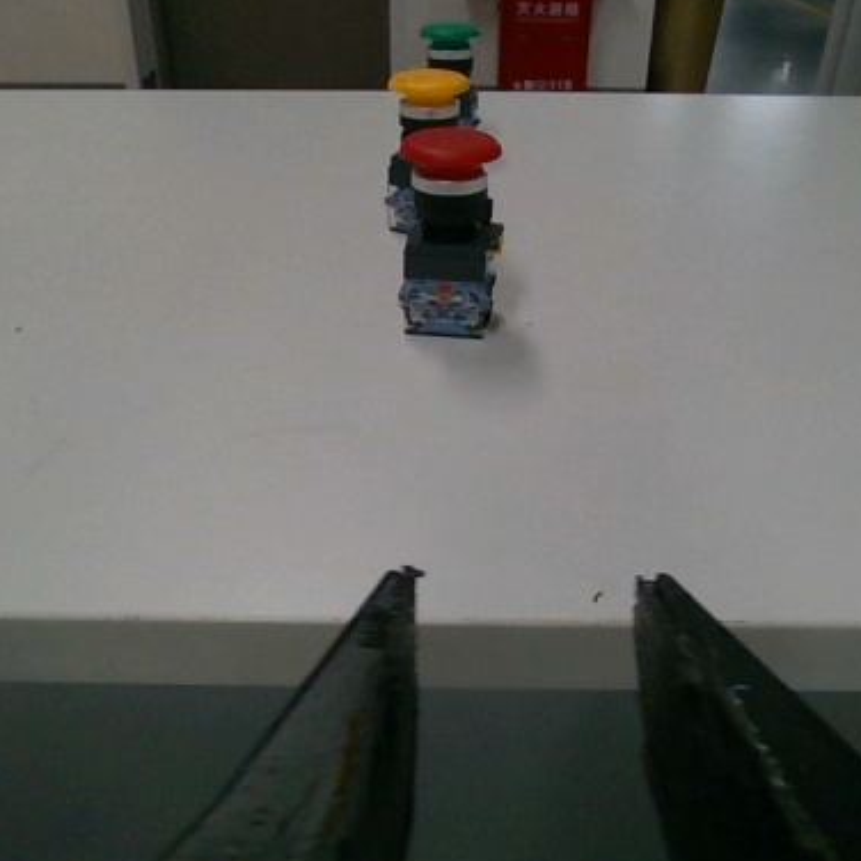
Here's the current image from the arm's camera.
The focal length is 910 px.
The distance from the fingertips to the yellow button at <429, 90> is 14.5 in.
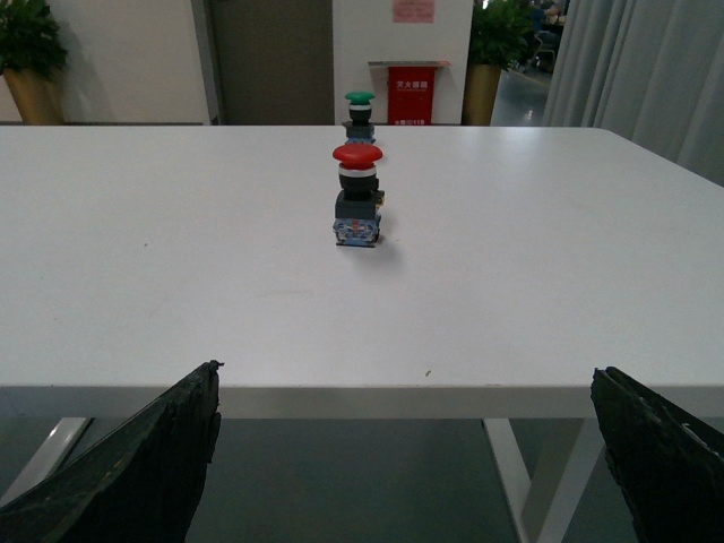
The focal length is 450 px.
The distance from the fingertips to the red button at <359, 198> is 10.1 in.
